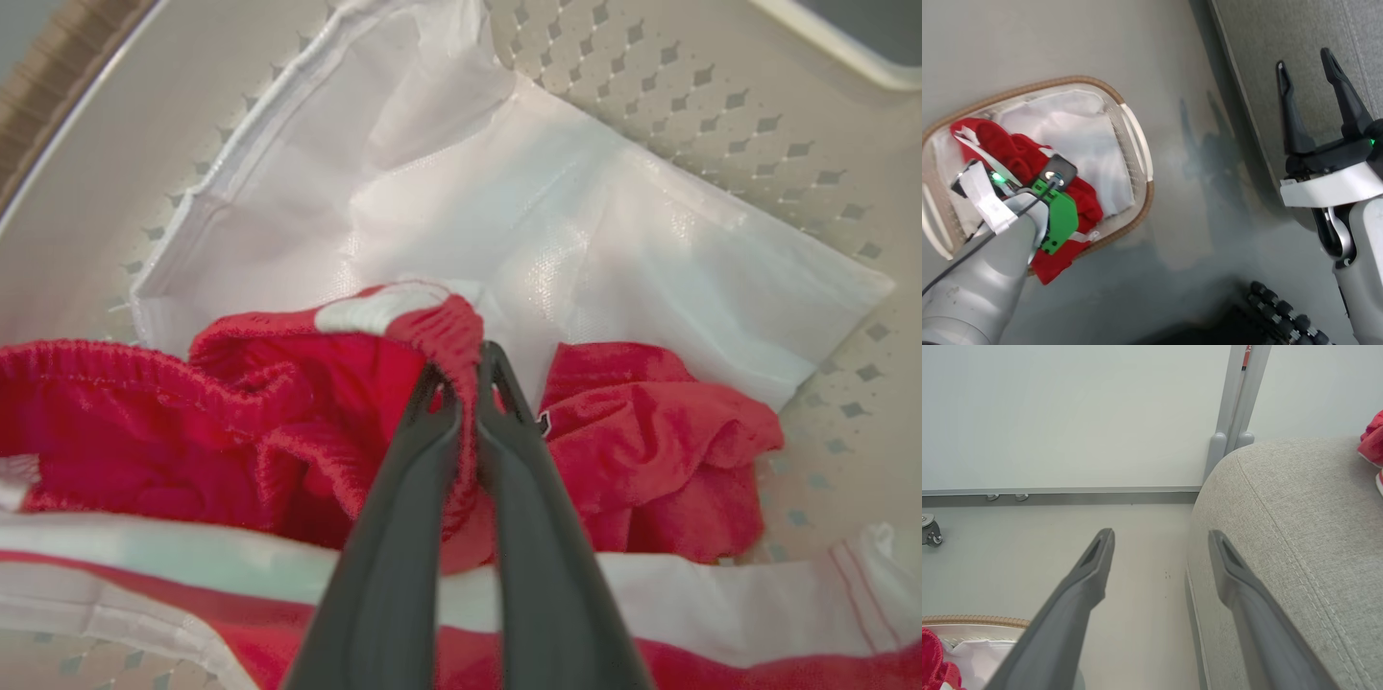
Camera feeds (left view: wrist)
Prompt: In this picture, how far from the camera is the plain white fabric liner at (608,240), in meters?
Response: 0.212 meters

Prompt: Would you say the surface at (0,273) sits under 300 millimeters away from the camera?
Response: Yes

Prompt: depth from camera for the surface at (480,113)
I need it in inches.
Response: 9.0 inches

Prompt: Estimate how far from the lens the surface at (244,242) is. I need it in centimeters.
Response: 21.6 centimeters

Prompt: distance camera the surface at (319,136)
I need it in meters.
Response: 0.217 meters

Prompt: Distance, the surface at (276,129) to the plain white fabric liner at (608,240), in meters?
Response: 0.153 meters

